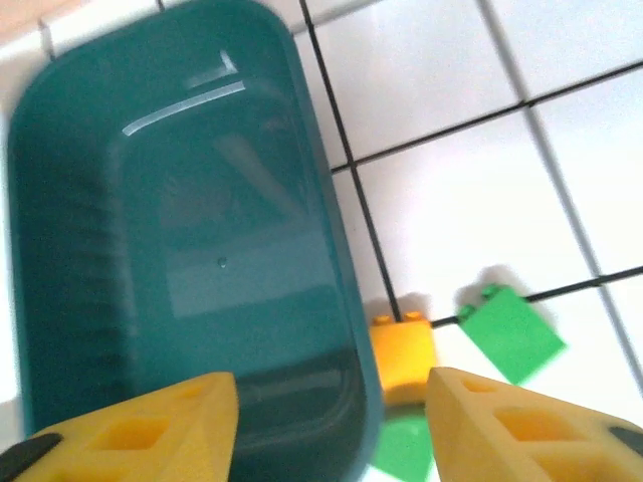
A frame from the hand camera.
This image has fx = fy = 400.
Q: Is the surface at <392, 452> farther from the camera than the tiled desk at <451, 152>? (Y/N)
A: N
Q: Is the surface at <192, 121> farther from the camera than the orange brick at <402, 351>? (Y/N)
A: Y
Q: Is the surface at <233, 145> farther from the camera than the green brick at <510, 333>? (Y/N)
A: Y
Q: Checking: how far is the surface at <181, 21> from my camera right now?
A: 0.198 metres
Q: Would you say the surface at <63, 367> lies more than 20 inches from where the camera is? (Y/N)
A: N
